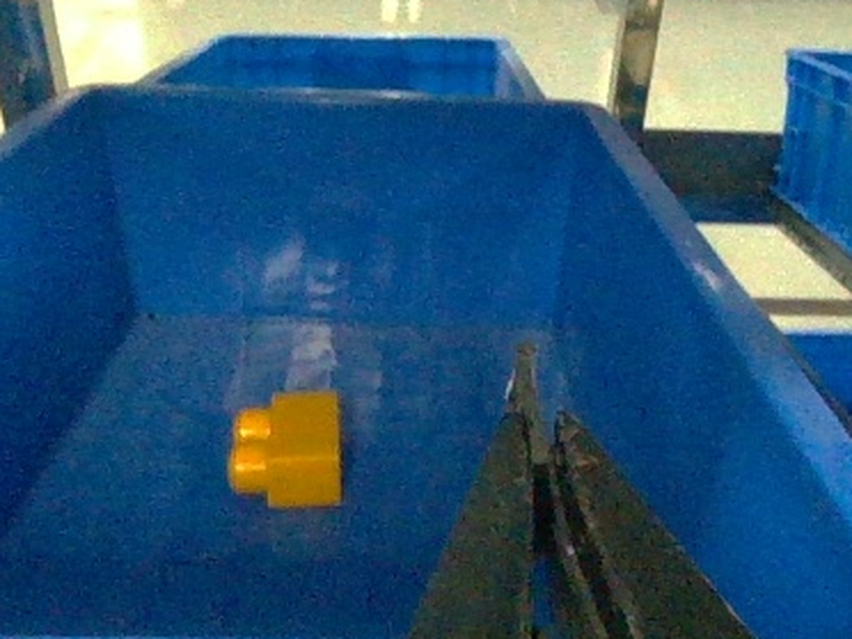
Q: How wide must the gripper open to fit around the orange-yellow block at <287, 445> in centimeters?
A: 5.9 cm.
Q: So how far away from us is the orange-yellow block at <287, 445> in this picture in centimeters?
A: 48.6 cm.
